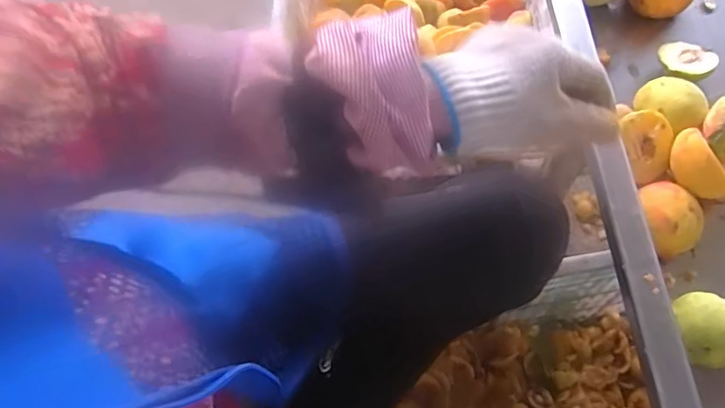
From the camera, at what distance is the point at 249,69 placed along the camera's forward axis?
1.022ft

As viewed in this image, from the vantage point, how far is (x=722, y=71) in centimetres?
48.5

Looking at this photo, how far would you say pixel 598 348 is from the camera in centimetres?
72.2

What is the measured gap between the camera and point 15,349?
188 mm

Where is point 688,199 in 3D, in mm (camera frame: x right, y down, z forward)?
(249, -3, 400)

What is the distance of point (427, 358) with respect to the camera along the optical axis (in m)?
0.428

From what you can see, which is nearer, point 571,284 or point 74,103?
point 74,103

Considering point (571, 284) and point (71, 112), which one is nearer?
point (71, 112)

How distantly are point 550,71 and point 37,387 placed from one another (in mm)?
277

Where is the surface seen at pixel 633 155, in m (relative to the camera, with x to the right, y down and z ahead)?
(0.220, -0.039, 0.429)

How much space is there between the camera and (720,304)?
1.223 ft

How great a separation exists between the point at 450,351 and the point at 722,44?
43.5cm

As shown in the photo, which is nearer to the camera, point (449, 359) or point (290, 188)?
point (290, 188)

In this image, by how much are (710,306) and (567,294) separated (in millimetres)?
251

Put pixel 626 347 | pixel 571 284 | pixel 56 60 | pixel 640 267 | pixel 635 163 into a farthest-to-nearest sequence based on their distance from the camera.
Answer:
pixel 626 347
pixel 571 284
pixel 635 163
pixel 640 267
pixel 56 60

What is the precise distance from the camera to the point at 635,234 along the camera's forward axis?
1.231 ft

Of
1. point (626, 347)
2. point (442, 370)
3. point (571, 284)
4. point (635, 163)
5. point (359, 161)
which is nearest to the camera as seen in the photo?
point (359, 161)

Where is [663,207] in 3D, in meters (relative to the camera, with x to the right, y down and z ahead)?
(0.228, 0.003, 0.399)

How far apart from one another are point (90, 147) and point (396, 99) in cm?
15.0

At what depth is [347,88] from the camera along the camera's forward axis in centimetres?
30.3

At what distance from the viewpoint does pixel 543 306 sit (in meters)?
0.665

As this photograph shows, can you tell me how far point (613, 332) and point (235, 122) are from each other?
2.035ft

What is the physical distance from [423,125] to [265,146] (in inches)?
3.52
